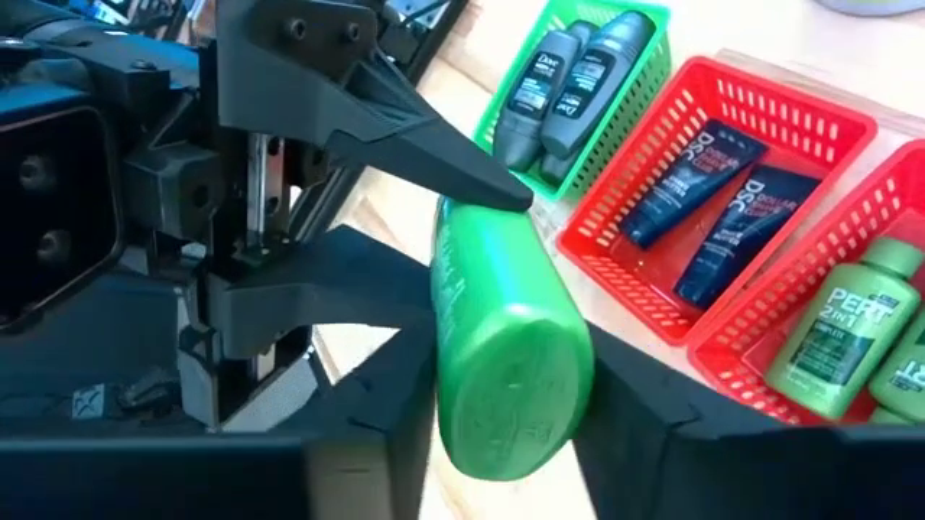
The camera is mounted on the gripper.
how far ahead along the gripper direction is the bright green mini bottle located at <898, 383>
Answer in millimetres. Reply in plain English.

The remaining forward travel before the fingers are even with the bright green mini bottle located at <898, 383> is 96 mm.

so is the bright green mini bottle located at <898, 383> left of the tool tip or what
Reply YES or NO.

NO

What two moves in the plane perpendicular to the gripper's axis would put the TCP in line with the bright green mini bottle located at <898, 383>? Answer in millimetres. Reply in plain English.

The in-plane displacement from the gripper axis to the bright green mini bottle located at <898, 383> amounts to 203 mm to the right and 81 mm down.

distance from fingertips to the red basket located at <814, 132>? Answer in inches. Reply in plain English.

The red basket located at <814, 132> lies roughly 10.4 in from the fingertips.

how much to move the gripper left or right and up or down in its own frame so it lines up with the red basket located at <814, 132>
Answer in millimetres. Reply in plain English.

The in-plane displacement from the gripper axis to the red basket located at <814, 132> amounts to 192 mm to the right and 30 mm up.

